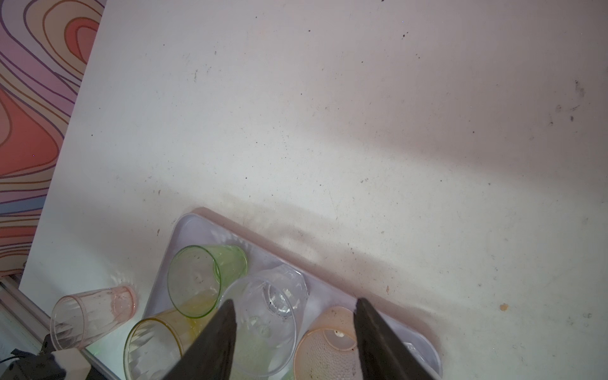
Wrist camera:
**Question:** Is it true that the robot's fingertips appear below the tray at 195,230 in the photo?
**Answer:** Yes.

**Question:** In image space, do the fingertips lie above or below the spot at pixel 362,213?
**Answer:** The fingertips appear below the spot at pixel 362,213 in the photo.

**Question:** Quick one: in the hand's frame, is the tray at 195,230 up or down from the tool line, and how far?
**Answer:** The TCP, moving up or down in gripper coordinates to center on the tray at 195,230, needs to go 4.6 in down.

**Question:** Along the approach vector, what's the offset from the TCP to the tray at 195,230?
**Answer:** The gripper's remaining advance to be level with the tray at 195,230 is 8.3 in.

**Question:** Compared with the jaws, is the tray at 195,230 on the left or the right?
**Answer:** Horizontally, the tray at 195,230 is offset from the gripper to the left.

